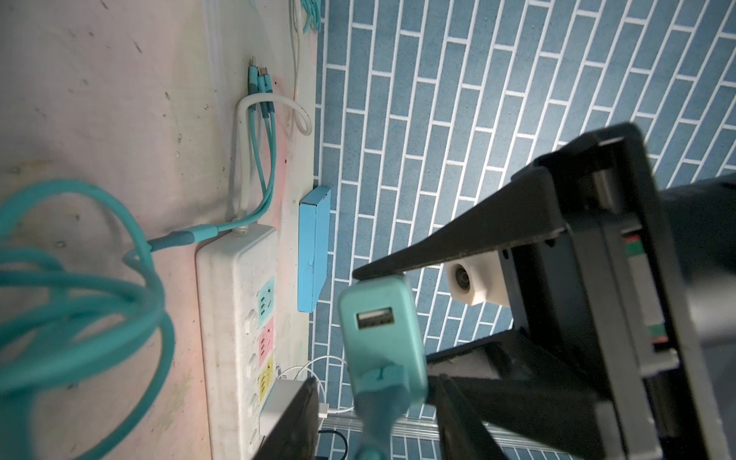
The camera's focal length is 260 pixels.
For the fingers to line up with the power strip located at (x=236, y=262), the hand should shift 9.6 centimeters to the left.
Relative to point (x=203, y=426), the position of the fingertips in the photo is higher.
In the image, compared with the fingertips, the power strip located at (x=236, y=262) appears higher.
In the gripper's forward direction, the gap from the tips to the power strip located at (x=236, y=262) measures 9.0 centimeters.
